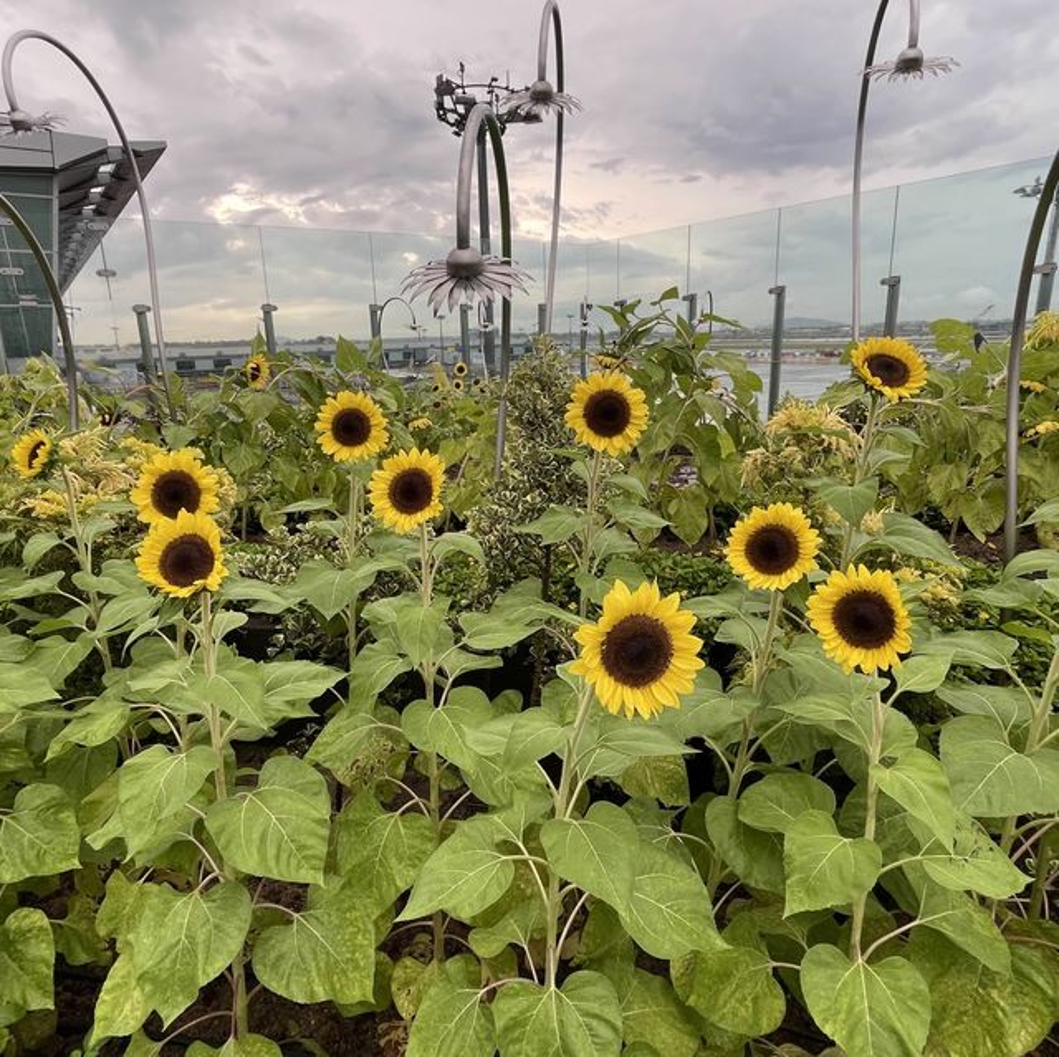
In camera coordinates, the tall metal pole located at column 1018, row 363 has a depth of 317 cm.
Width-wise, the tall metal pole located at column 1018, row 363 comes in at 5 cm.
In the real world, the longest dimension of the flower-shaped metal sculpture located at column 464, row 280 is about 36 cm.
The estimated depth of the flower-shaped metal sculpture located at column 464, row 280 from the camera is 262 cm.
